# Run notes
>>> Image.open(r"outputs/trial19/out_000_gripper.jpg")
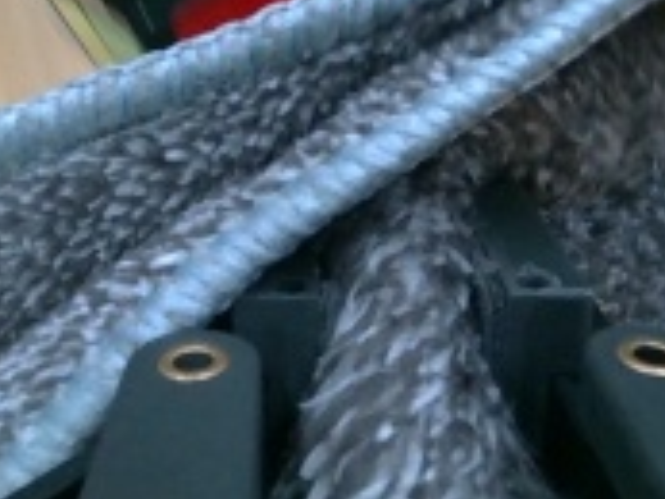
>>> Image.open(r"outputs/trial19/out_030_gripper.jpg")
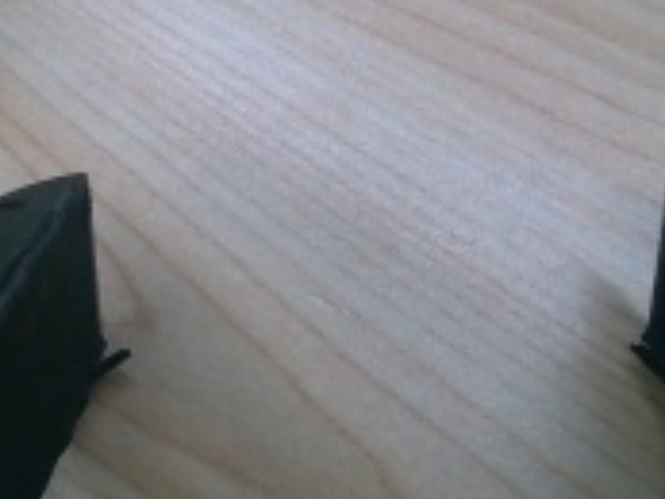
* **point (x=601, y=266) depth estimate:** 0.13m.
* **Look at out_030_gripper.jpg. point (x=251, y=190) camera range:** 0.13m.
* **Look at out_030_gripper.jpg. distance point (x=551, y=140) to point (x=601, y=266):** 0.02m.
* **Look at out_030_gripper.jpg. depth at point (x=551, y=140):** 0.14m.
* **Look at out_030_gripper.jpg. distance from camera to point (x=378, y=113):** 0.14m.
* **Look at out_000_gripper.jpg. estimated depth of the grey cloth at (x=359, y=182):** 0.08m.
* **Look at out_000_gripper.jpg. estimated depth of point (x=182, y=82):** 0.08m.
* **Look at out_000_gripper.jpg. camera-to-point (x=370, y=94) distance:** 0.08m.
